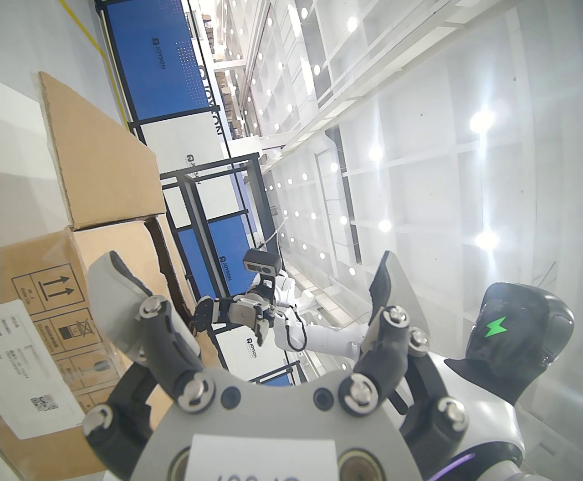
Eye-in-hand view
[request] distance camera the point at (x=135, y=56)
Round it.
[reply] roughly 2.4 m
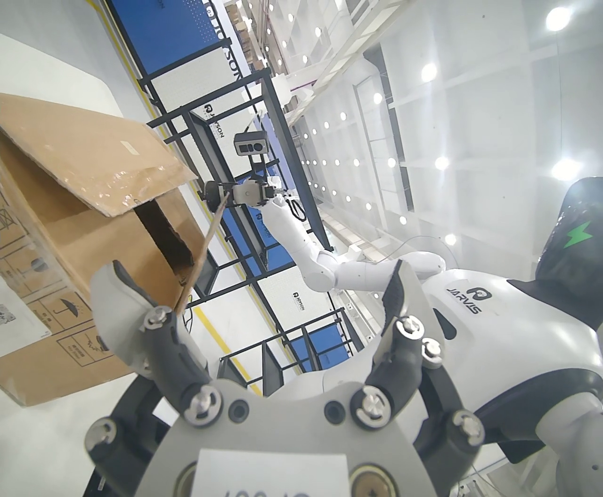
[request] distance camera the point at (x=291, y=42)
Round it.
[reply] roughly 4.8 m
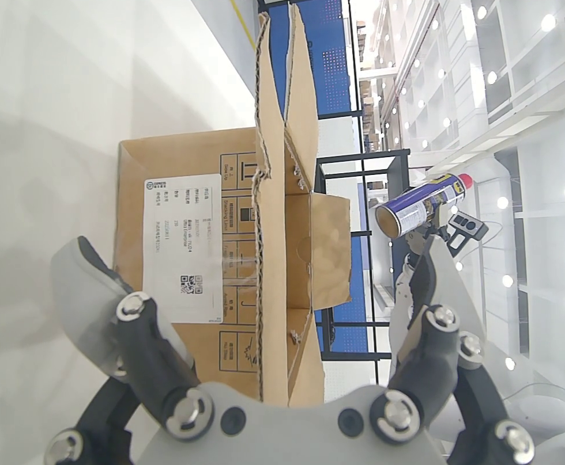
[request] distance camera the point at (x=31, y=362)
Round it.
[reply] roughly 0.2 m
